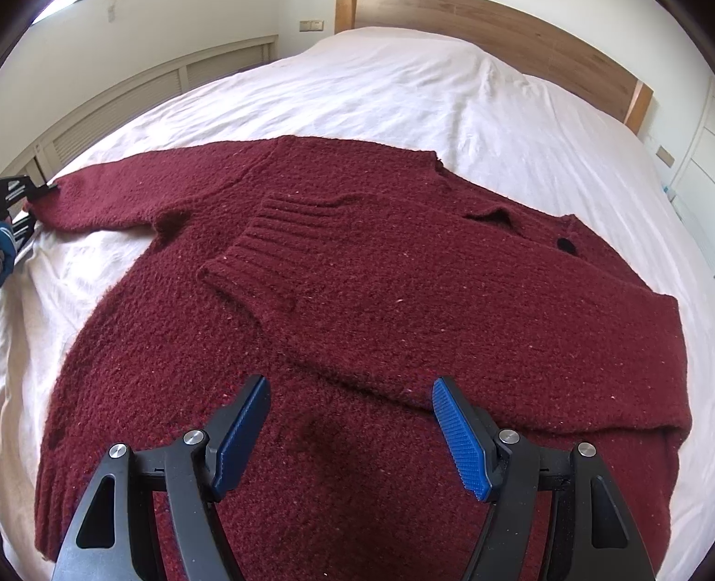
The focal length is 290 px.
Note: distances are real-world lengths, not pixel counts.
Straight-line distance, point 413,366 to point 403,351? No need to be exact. approximately 8 millimeters
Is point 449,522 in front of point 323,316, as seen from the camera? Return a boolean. true
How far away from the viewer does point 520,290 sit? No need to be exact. approximately 164 millimeters
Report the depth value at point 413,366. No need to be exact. approximately 131 millimeters
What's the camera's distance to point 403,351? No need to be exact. approximately 135 millimeters
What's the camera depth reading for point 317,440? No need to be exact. approximately 116 millimeters
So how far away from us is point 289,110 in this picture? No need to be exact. approximately 357 millimeters
